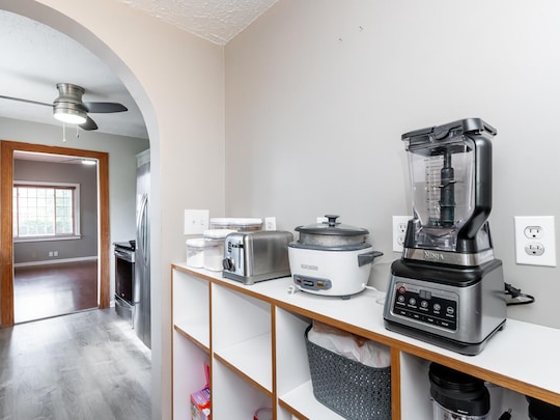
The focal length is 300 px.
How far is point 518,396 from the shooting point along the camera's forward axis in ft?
2.46

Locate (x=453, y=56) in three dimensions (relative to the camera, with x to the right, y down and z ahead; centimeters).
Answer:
(53, -47, 90)

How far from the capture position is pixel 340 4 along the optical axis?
1.22 metres

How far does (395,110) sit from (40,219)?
9014 mm

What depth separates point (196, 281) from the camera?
5.37ft

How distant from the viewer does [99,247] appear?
13.4ft

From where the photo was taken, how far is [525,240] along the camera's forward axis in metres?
0.77

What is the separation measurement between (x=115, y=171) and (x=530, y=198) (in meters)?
4.57

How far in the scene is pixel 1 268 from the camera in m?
3.42

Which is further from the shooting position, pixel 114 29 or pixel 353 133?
pixel 114 29

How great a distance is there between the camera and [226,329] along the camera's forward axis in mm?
1289

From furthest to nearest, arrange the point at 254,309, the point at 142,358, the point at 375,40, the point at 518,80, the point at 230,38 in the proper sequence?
the point at 142,358 > the point at 230,38 > the point at 254,309 > the point at 375,40 > the point at 518,80

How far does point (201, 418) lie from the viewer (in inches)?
58.6

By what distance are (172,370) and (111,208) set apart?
10.6 ft

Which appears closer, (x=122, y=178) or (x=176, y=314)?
(x=176, y=314)

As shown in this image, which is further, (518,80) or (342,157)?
(342,157)

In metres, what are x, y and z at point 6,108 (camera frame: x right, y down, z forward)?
(-2.90, -1.08, 3.20)

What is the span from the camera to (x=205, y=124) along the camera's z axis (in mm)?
1784

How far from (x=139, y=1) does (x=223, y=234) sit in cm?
123

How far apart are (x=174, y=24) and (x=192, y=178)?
33.9 inches

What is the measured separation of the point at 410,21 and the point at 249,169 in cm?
101

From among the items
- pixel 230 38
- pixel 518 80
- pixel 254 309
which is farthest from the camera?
pixel 230 38

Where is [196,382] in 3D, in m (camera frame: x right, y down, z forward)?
(-0.46, 0.96, 1.66)
